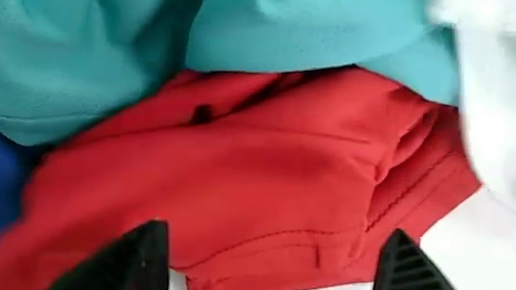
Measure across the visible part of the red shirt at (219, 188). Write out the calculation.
Real size ≈ 14.4 cm
Opposite edges: (23, 195), (477, 181)
Apparent size = sqrt((477 - 23)^2 + (195 - 181)^2) = 454 px
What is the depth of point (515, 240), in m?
0.18
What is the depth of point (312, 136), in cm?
13.2
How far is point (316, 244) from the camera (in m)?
0.16
